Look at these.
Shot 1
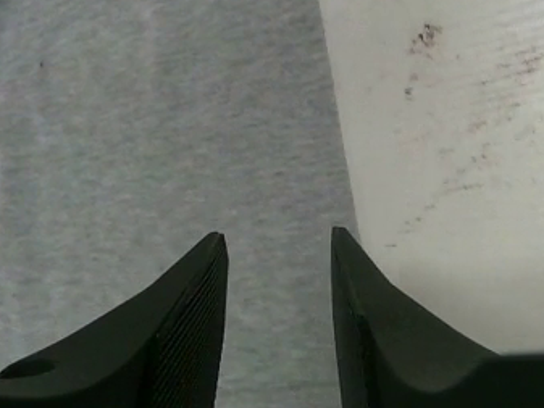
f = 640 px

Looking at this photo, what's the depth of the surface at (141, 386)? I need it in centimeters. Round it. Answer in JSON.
{"estimate_cm": 7}

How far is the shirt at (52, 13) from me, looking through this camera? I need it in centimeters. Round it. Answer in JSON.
{"estimate_cm": 27}

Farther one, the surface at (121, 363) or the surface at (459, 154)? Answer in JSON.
{"estimate": "surface at (459, 154)"}

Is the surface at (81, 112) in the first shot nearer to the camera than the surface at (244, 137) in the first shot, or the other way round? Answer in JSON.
{"estimate": "surface at (244, 137) in the first shot"}

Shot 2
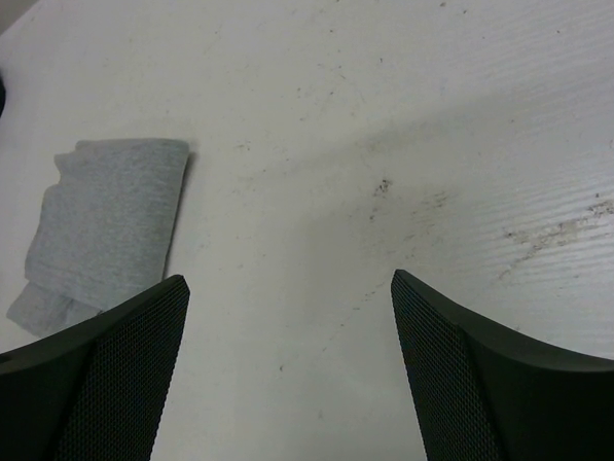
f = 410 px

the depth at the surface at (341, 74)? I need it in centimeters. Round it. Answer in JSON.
{"estimate_cm": 25}

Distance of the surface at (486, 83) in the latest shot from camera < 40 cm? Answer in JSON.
{"estimate": true}

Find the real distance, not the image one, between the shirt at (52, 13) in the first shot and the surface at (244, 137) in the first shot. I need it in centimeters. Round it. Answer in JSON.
{"estimate_cm": 11}

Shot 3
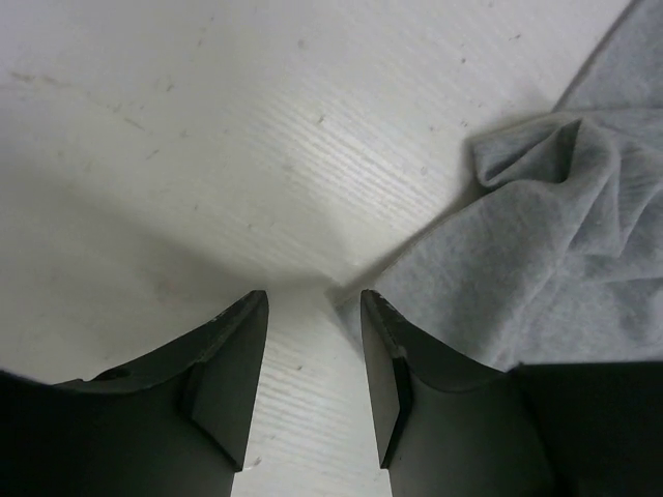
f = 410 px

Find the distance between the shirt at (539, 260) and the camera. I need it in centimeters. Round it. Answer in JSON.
{"estimate_cm": 16}

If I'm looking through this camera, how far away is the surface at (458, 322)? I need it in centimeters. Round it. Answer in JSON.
{"estimate_cm": 19}

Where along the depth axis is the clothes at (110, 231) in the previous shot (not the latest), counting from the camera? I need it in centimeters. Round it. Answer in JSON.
{"estimate_cm": 31}

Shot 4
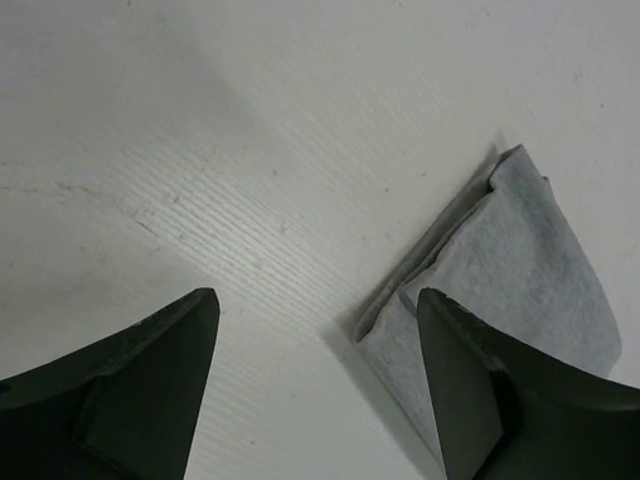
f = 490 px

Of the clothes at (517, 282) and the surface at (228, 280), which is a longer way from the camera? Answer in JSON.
{"estimate": "clothes at (517, 282)"}

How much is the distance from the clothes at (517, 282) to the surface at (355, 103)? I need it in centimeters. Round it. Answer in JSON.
{"estimate_cm": 15}

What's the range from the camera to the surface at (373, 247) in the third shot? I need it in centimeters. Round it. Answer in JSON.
{"estimate_cm": 17}

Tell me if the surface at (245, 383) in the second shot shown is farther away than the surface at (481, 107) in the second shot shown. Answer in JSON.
{"estimate": true}

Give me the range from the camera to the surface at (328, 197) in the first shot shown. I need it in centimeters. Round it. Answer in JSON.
{"estimate_cm": 21}

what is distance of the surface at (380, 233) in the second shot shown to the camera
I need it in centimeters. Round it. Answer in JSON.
{"estimate_cm": 22}

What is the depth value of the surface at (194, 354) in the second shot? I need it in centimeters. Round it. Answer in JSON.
{"estimate_cm": 27}

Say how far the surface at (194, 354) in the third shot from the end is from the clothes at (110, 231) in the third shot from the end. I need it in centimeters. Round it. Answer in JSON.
{"estimate_cm": 12}

